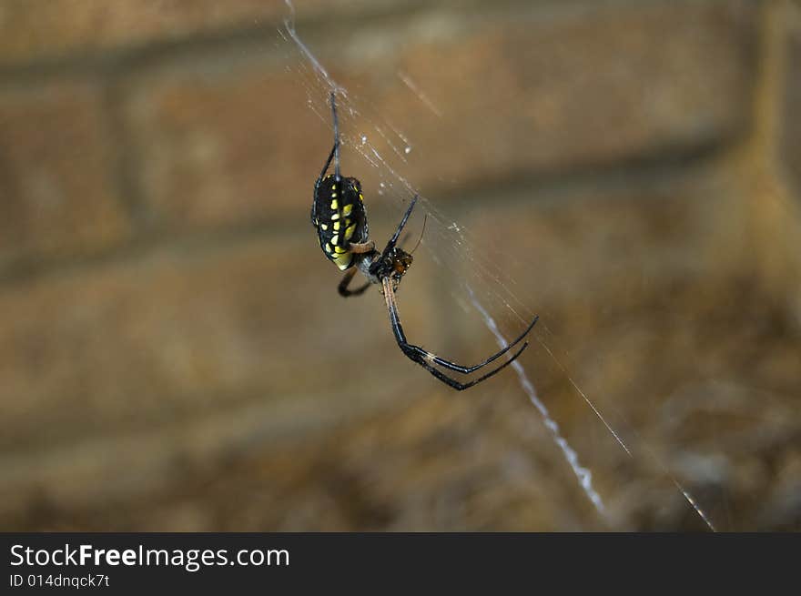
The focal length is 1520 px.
between the spider at (x=374, y=264) and point (x=481, y=151) which is further from camera
=> point (x=481, y=151)
Estimate the distance from the camera to point (x=290, y=423). (Unit: centimetres) Digits only.
=> 34.3
Along the viewing direction, how far away is point (x=75, y=102), in centimetres? Digits only.
=> 31.0
depth of point (x=368, y=409)
(Unit: centimetres) Digits only.
=> 34.5
The spider at (x=374, y=264) and point (x=75, y=102): distance, in centimetres? Digits only.
=> 9.0
Determine the distance from point (x=290, y=423) to point (x=481, y=151). (Unit: centimetres) Digits only.
=> 7.5
